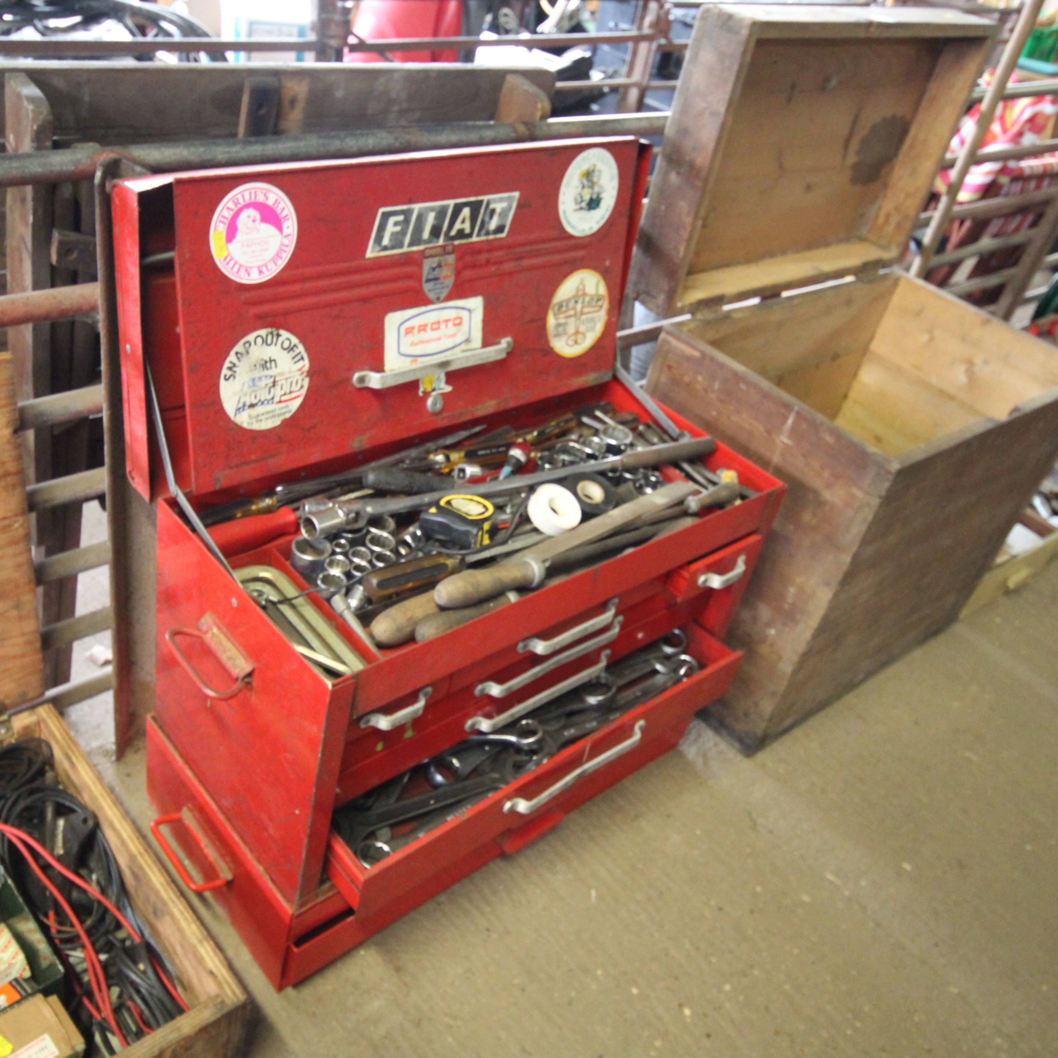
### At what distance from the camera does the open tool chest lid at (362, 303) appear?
49.6 in.

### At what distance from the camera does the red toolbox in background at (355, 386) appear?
51.3 in.

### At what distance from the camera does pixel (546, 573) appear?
50.9 in.

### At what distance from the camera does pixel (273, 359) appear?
47.8 in.

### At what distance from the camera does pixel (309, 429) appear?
50.7 in.

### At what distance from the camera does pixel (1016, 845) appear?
68.7 in.

